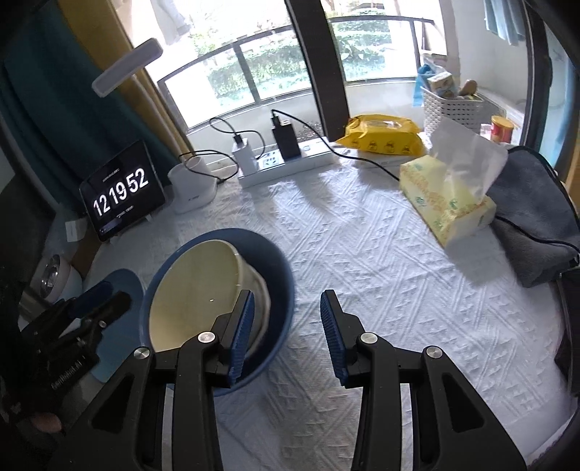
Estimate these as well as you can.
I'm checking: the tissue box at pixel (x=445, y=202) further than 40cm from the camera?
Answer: No
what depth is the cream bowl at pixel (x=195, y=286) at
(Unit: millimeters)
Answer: 199mm
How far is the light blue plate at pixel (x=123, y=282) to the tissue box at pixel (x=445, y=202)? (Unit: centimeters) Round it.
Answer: 48cm
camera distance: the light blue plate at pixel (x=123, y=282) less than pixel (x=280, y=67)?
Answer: Yes
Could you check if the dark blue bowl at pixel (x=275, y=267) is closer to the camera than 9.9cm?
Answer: No
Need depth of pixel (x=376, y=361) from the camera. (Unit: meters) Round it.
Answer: 0.06m
